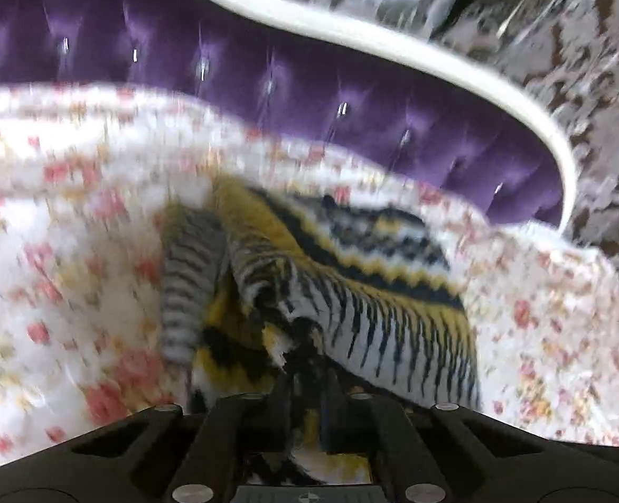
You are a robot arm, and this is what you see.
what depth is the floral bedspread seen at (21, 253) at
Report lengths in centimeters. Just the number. 21.1
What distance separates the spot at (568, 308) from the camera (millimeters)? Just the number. 478
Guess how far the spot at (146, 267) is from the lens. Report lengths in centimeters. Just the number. 24.9
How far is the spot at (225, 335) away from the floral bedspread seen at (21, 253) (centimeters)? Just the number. 15.6
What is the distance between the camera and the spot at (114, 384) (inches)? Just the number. 7.3
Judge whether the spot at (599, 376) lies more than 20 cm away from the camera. yes
